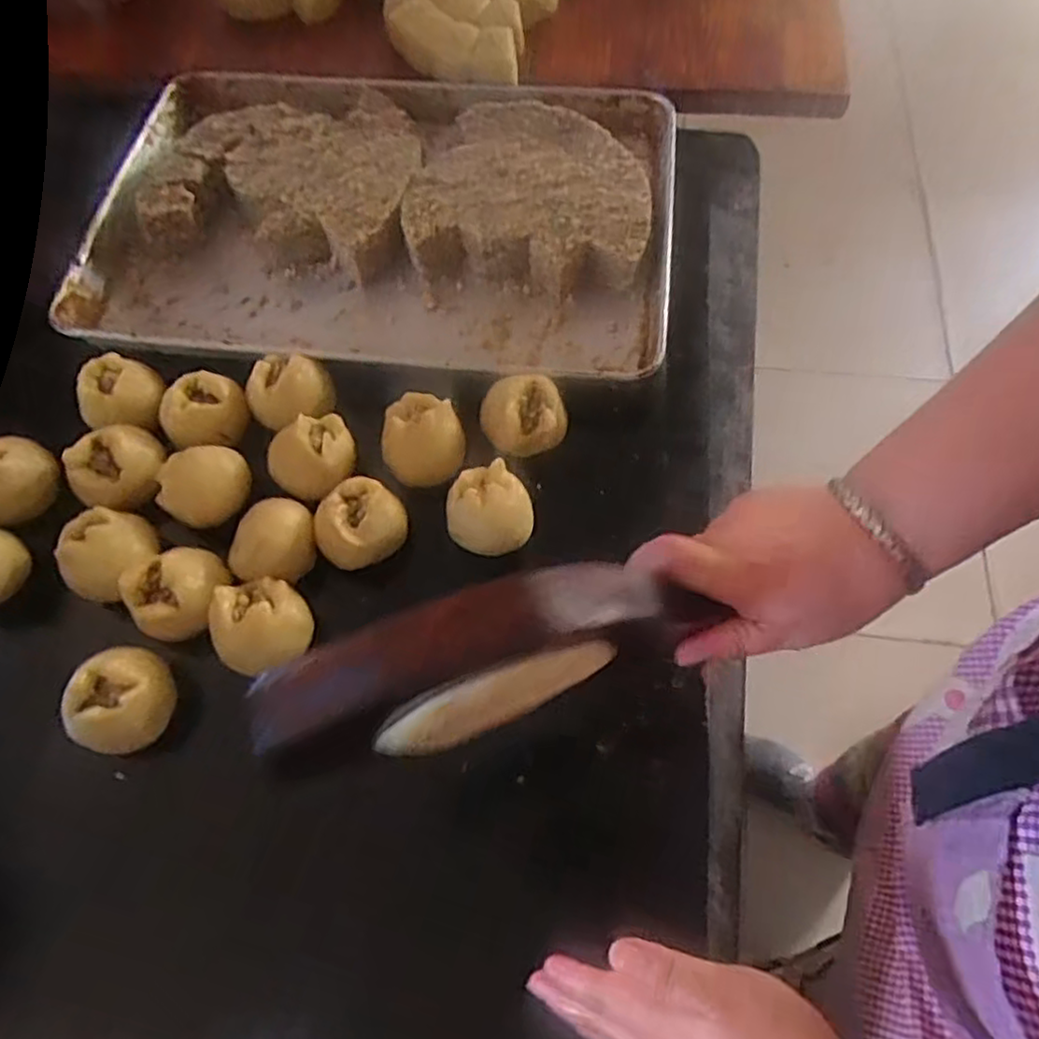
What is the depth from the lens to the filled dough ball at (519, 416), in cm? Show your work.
Edges: (480, 416), (567, 416)
Actual size across the view ≈ 8.0 cm
Apparent size = 567 - 480 = 87 px
Focal length ≈ 700 px
Distance = focal length * actual size / apparent size = 700 * 8.0 / 87 = 64.4 cm
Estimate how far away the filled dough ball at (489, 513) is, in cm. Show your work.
Edges: (497, 457), (497, 557)
Actual size across the view ≈ 8.4 cm
Apparent size = 557 - 457 = 100 px
Distance = focal length * actual size / apparent size = 700 * 8.4 / 100 = 58.8 cm
